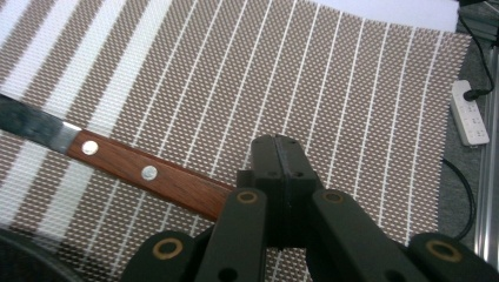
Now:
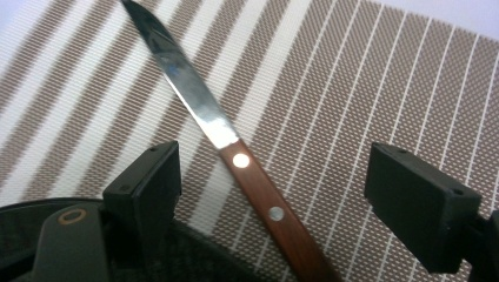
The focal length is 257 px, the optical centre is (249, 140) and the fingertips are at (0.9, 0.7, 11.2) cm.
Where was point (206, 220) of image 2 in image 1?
[59, 222]
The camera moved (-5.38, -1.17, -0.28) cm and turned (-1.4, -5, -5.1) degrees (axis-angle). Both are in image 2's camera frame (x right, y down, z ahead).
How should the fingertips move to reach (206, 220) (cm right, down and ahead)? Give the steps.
Match in image 1: (59, 222)
Lens distortion: small
With the camera's turn undone = (59, 222) rotated by (1.4, 5, 5.1) degrees = (87, 196)
Parallax in x = 87 - 206 = -119 px
Pixels from centre = 87 - 249 = -162 px
Depth = (focal length * move right - pixels from centre * move ahead) / parallax = (257 * (-5.38) - (-162) * (-0.28)) / (-119) = (-1382.66 - 45.36) / (-119) = -1428.02 / (-119) = 12.0 cm
Right of the camera = (x - centre x) * depth / focal length = (206 - 249) * 12.0 / 257 = -2.0 cm
Down from the camera = (y - centre y) * depth / focal length = (220 - 140) * 12.0 / 257 = 3.7 cm
Offset = (right, down, depth) - fingertips = (-2.0, 3.7, 12.0) - (0.9, 0.7, 11.2) = (-2.9, 3.0, 0.8) cm
Between the fingers? no
